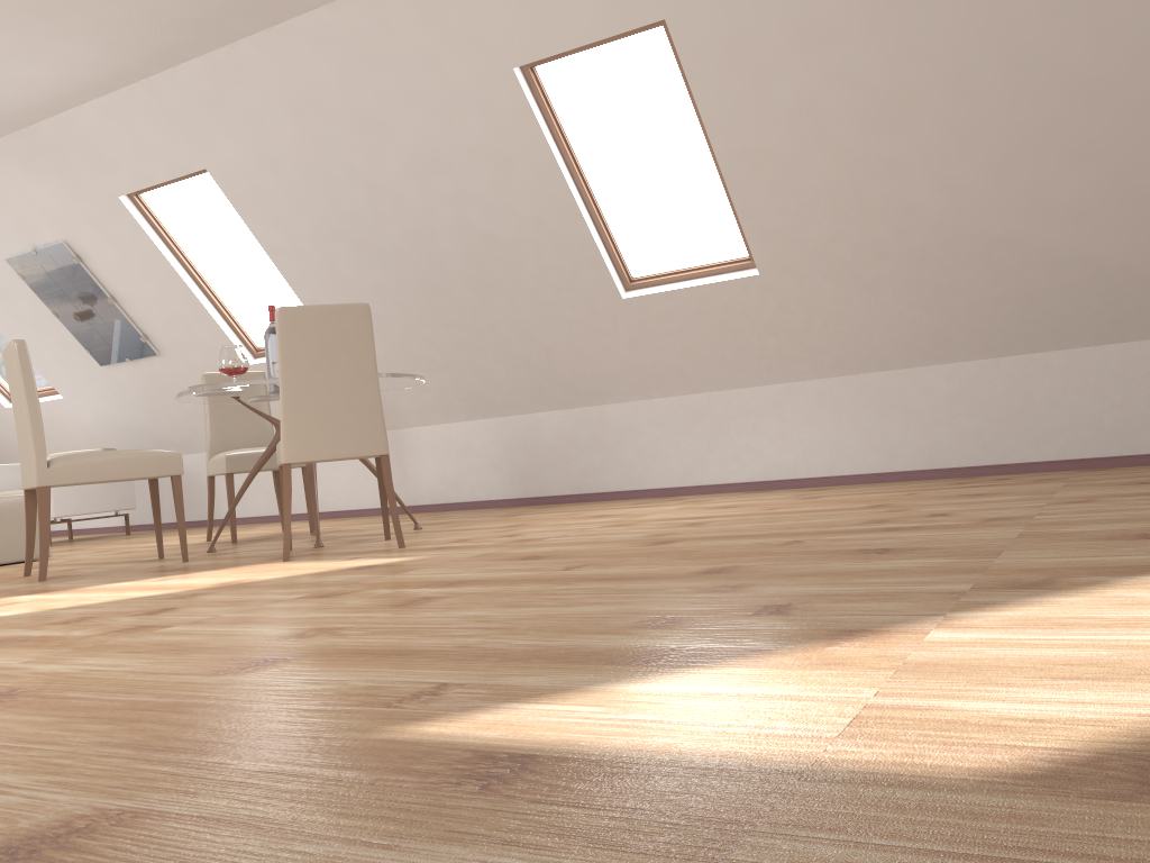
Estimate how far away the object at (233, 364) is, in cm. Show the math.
Edge pixels: (235, 346), (235, 379)
Actual size ≈ 15.3 cm
Size in pixels = 379 − 346 = 33 px
Focal length ≈ 1000 px
Depth = focal length × actual size / size in pixels = 1000 × 15.3 / 33 = 463.6 cm
